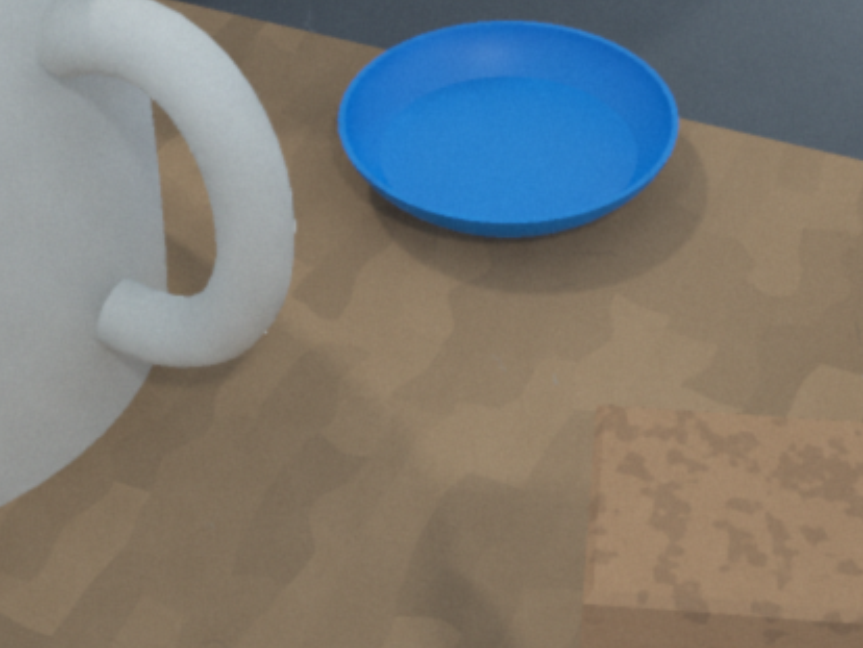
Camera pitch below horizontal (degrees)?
approximately 43 deg
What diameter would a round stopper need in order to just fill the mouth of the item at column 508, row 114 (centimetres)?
approximately 5.7 cm
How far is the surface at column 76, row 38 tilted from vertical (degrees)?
approximately 23 deg
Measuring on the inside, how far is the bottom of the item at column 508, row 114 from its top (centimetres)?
approximately 0.8 cm
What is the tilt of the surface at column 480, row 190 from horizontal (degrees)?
approximately 0 deg
